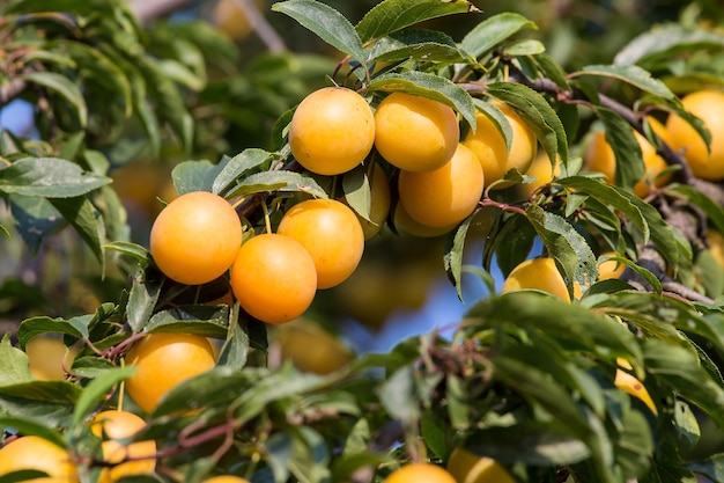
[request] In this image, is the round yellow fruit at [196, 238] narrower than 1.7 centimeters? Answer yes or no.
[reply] no
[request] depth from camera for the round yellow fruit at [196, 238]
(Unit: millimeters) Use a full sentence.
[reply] The range from the camera to the round yellow fruit at [196, 238] is 425 millimeters.
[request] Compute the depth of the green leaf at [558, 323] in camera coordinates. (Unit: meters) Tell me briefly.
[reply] The green leaf at [558, 323] sits 0.376 meters from the camera.
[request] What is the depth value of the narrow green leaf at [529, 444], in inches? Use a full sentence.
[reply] The narrow green leaf at [529, 444] appears at a camera distance of 15.0 inches.
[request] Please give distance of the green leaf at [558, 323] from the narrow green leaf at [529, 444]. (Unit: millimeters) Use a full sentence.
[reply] The real-world distance between the green leaf at [558, 323] and the narrow green leaf at [529, 444] is approximately 35 millimeters.
